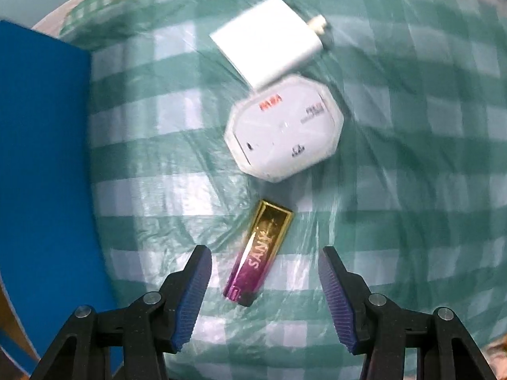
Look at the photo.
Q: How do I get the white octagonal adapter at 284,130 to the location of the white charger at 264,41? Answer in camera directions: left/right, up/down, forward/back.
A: Left by 1.1 cm; up by 5.2 cm; back by 1.3 cm.
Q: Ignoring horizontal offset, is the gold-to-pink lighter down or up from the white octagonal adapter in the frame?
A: Down.
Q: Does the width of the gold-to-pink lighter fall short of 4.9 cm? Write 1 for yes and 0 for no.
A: 1
